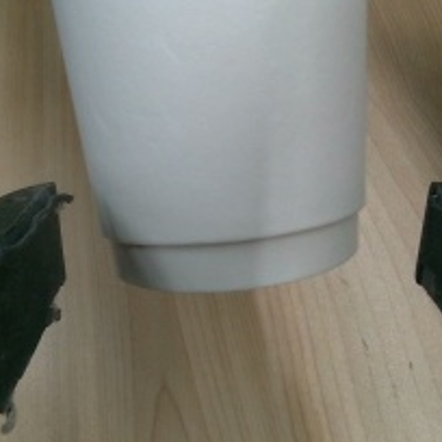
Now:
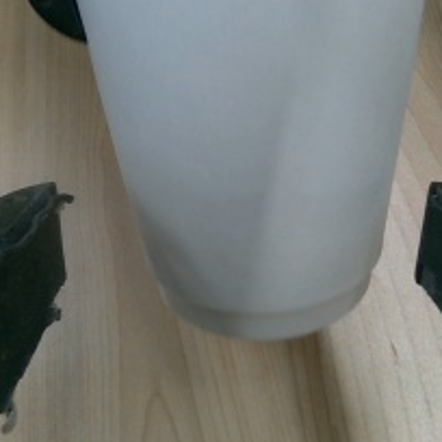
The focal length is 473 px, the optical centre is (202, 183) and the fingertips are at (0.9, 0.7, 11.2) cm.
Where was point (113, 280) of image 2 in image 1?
[124, 293]
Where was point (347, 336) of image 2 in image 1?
[325, 333]
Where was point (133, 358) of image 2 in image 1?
[142, 359]
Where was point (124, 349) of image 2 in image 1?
[134, 352]
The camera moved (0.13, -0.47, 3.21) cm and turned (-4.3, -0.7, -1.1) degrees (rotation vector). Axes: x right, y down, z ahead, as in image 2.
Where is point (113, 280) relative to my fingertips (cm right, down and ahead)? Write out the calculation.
In image 1: (124, 293)
Lens distortion: small
Without the rotation = (124, 293) rotated by (4.3, 0.7, 1.1) degrees = (129, 255)
Shift in y = 255 - 280 = -25 px
Pixels from centre = 255 - 183 = 72 px
Depth = (focal length × move down - pixels from centre × move ahead) / shift = (473 × (-0.47) - 72 × 3.21) / (-25) = (-222.31 - 231.12) / (-25) = -453.43 / (-25) = 18.1 cm
Right of the camera = (x - centre x) × depth / focal length = (113 - 202) × 18.1 / 473 = -3.4 cm
Down from the camera = (y - centre y) × depth / focal length = (280 - 183) × 18.1 / 473 = 3.7 cm
Offset = (right, down, depth) - fingertips = (-3.4, 3.7, 18.1) - (0.9, 0.7, 11.2) = (-4.3, 3.0, 6.9) cm
Would closing now pinch that exact spot? no
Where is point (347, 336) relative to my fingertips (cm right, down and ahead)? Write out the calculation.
In image 1: (325, 333)
Lens distortion: small
Without the rotation = (325, 333) rotated by (4.3, 0.7, 1.1) degrees = (326, 298)
Shift in y = 298 - 336 = -38 px
Pixels from centre = 298 - 183 = 115 px
Depth = (focal length × move down - pixels from centre × move ahead) / shift = (473 × (-0.47) - 115 × 3.21) / (-38) = (-222.31 - 369.15) / (-38) = -591.46 / (-38) = 15.6 cm
Right of the camera = (x - centre x) × depth / focal length = (347 - 202) × 15.6 / 473 = 4.8 cm
Down from the camera = (y - centre y) × depth / focal length = (336 - 183) × 15.6 / 473 = 5.0 cm
Offset = (right, down, depth) - fingertips = (4.8, 5.0, 15.6) - (0.9, 0.7, 11.2) = (3.9, 4.3, 4.4) cm
Would closing now pinch that exact spot? no
